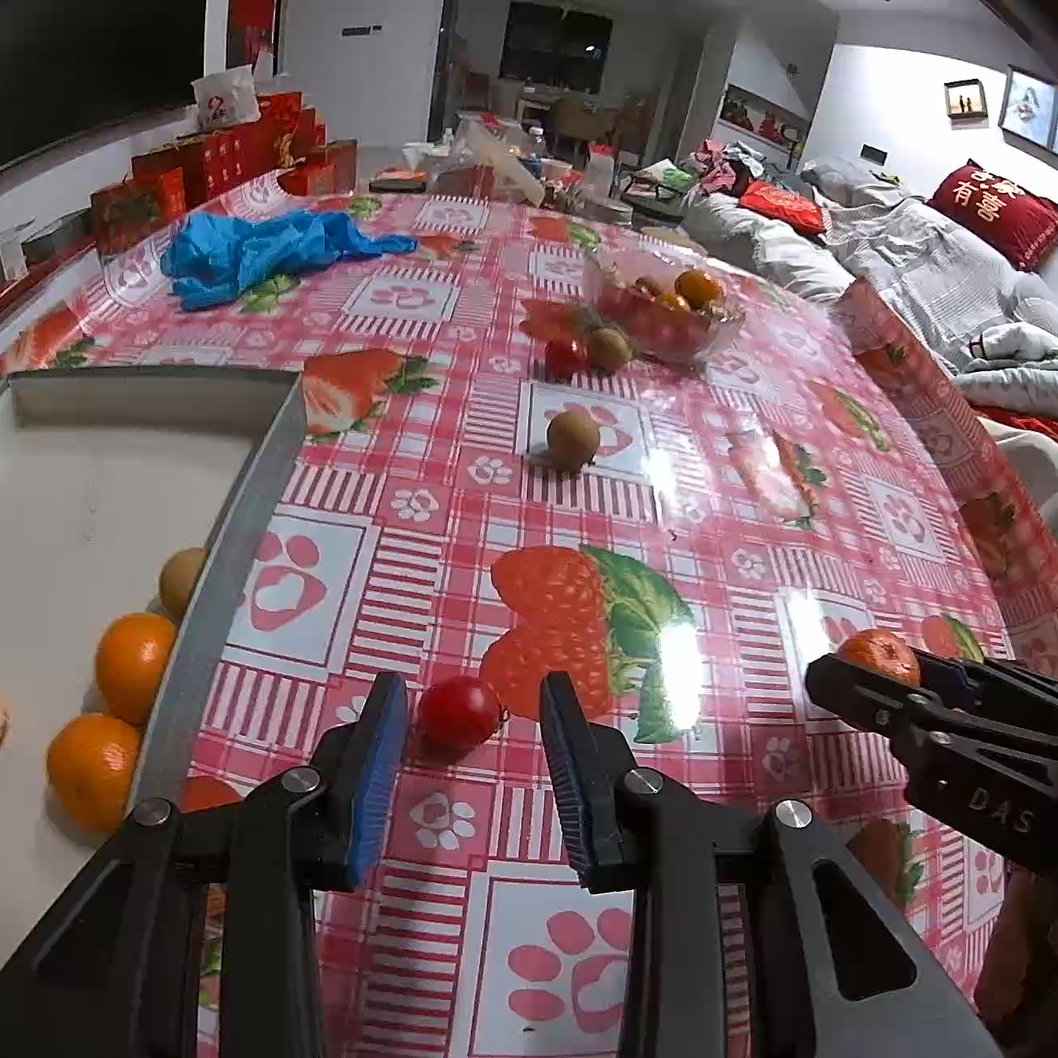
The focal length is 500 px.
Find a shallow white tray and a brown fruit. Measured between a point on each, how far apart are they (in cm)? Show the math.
Shallow white tray: at (44, 531), depth ≈ 17.1 cm
Brown fruit: at (573, 435), depth ≈ 21.8 cm
Offset across the image ≈ 24.8 cm
Depth offset = 21.8 - 17.1 = 4.7 cm
Distance = √(offset across the image² + depth offset²) = √(24.8² + 4.7²) = 25.2 cm
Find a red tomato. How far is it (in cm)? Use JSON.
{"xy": [460, 710], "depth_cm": 13.9}
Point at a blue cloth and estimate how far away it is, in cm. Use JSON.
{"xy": [212, 259], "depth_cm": 31.6}
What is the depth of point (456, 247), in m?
0.403
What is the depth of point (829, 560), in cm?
22.0
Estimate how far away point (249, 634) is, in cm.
16.5
